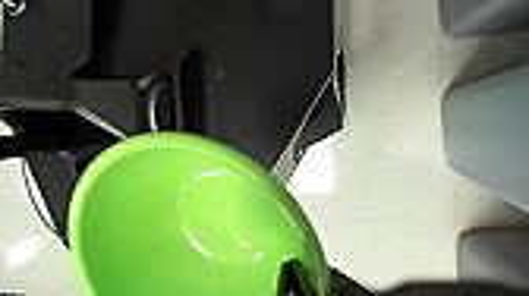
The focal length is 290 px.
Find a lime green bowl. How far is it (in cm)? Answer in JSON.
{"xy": [187, 225], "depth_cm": 16.9}
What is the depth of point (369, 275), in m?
0.727
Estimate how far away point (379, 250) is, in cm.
71.6
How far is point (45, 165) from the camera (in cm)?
52.6
